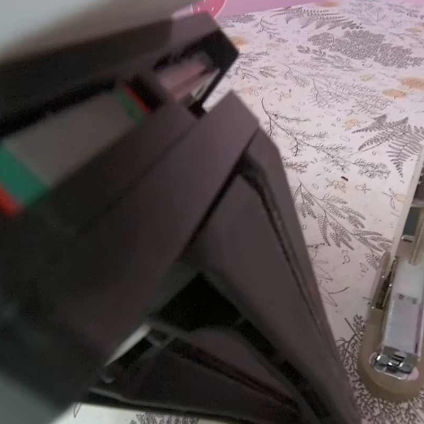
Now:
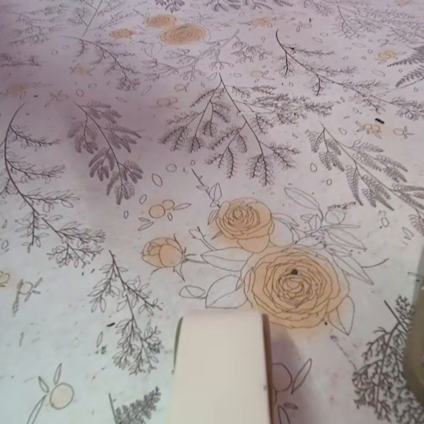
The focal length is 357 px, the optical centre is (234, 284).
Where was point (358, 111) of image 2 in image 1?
[328, 169]
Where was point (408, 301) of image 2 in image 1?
[362, 318]
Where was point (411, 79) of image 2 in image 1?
[370, 144]
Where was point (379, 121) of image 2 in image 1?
[344, 178]
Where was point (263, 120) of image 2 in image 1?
hidden
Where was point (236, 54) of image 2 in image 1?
hidden
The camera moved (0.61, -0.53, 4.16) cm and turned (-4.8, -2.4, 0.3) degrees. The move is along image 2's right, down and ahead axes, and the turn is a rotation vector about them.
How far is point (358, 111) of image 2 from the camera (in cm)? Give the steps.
Match in image 1: (328, 169)
Lens distortion: small, but non-square pixels can throw off triangulation
Estimated depth ≈ 21.6 cm
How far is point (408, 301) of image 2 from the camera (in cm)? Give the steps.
Match in image 1: (362, 318)
Lens distortion: small
With the camera's turn undone = (362, 318) rotated by (4.8, 2.4, -0.3) degrees = (379, 288)
Shift in x = 379 − 408 = -29 px
Pixels from centre = 379 − 234 = 145 px
Depth = (focal length × move right − pixels from centre × move ahead) / shift = (357 × 0.61 − 145 × 4.16) / (-29) = (217.77 − 603.2) / (-29) = -385.43 / (-29) = 13.3 cm
